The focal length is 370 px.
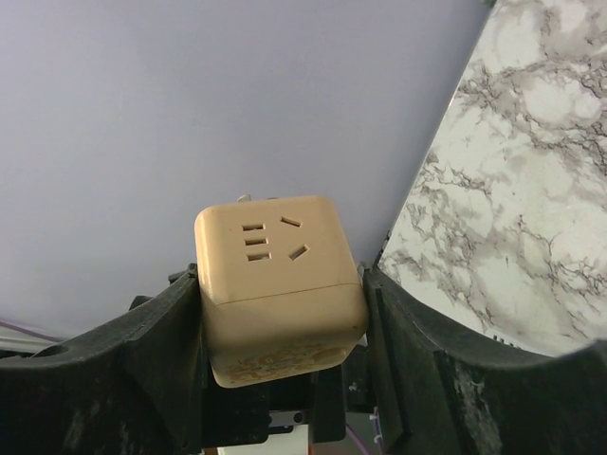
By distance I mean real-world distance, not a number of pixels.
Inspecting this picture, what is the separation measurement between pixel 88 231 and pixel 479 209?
64.8cm

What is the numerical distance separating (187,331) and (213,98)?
0.559m

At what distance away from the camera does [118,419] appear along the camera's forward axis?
74 mm

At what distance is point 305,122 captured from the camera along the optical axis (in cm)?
65.1

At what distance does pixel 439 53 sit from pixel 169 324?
686 millimetres

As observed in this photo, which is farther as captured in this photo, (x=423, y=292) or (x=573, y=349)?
(x=423, y=292)

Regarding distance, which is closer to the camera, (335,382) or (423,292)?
(335,382)

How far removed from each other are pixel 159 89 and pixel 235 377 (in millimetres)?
572

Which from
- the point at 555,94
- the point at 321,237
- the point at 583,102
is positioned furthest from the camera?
the point at 555,94

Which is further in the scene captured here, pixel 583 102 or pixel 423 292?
pixel 423 292

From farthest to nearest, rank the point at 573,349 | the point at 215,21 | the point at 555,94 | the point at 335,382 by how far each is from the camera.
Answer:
the point at 215,21, the point at 555,94, the point at 573,349, the point at 335,382

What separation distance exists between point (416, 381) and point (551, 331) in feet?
1.204

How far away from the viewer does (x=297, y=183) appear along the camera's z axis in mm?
695

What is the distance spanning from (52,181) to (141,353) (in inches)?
26.21

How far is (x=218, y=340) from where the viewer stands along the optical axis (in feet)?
0.379

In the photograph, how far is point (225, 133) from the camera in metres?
0.634

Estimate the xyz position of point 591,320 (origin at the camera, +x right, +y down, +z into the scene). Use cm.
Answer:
(26.3, 8.4, 33.8)

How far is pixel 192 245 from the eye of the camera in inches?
28.06

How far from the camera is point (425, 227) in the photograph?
2.007 ft

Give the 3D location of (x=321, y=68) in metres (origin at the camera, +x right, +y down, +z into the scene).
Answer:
(0.026, -0.269, 0.618)

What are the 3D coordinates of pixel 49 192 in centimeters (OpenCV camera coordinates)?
(-43.4, -6.3, 62.2)

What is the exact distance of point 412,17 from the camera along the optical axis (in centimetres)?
60.8

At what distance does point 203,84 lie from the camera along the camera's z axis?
59.7 cm
